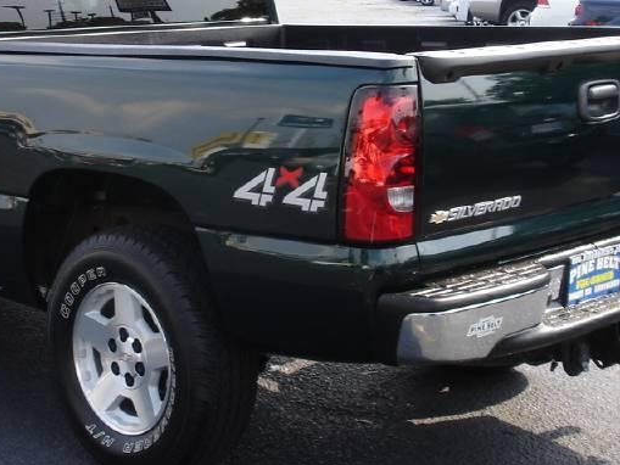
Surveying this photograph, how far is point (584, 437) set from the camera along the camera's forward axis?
4.84 metres

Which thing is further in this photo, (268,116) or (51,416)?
(51,416)

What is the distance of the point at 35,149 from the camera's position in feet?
14.4

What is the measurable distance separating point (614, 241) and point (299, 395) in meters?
1.52

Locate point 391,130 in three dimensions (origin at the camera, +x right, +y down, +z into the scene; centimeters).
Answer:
(22, -28, 359)

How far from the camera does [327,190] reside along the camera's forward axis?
3.62 m

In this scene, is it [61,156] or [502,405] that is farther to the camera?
[502,405]

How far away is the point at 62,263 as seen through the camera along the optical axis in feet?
14.9

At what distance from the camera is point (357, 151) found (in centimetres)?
358

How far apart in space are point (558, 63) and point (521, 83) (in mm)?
189

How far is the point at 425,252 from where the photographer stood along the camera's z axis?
12.2ft

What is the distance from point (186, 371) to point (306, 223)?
0.65 m

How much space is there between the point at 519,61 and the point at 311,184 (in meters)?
0.76

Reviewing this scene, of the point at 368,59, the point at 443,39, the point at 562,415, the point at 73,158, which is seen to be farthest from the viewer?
the point at 443,39

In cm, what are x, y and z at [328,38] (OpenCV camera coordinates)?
(9, -95, 632)

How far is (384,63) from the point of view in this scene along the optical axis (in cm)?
357

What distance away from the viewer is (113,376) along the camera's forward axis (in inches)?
172

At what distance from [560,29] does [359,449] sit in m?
2.02

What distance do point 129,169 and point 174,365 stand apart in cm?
64

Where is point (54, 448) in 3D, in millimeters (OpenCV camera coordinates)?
(-914, 774, 4615)

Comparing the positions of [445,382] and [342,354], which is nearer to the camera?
[342,354]

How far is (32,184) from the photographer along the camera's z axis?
4.45 metres

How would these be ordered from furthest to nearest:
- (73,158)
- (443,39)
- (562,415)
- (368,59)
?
(443,39) > (562,415) > (73,158) > (368,59)
